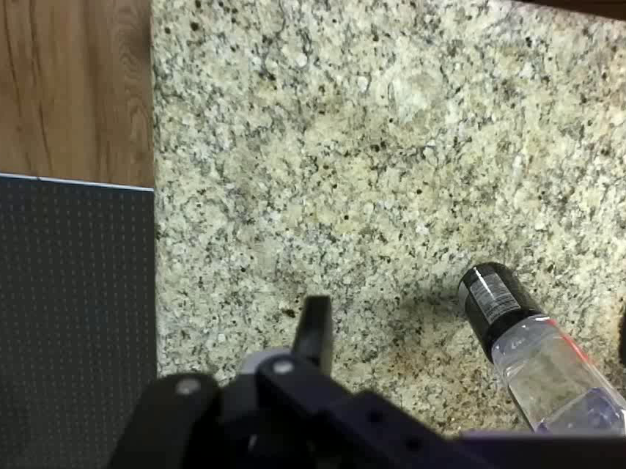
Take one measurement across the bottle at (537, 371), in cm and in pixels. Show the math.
Physical size ≈ 6.1 cm
Edges: (511, 395), (572, 341)
Size in the image = √((572 − 511)² + (395 − 341)²) = 81 px
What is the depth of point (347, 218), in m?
0.53
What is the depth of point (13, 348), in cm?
146.8
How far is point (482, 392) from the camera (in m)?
0.64
